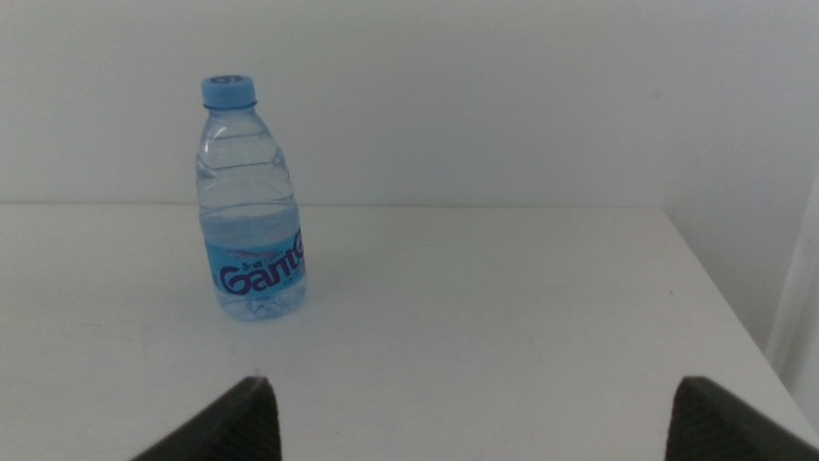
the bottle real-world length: 0.166 m
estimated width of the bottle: 0.062 m
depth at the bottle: 0.418 m
